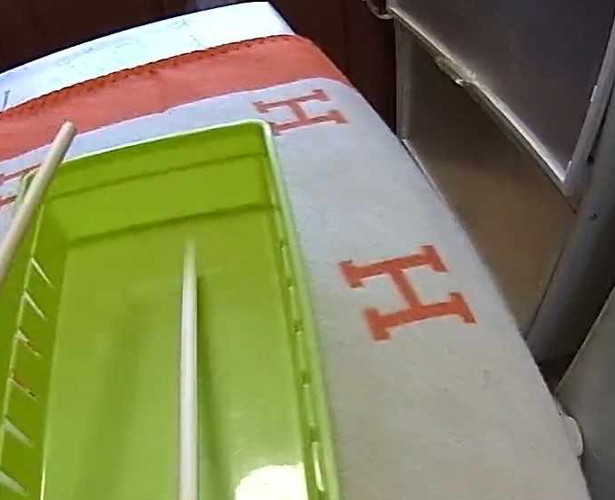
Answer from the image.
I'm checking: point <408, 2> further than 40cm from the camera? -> Yep.
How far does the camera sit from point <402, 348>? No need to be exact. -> ~21cm.
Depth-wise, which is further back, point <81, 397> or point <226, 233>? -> Point <226, 233>.
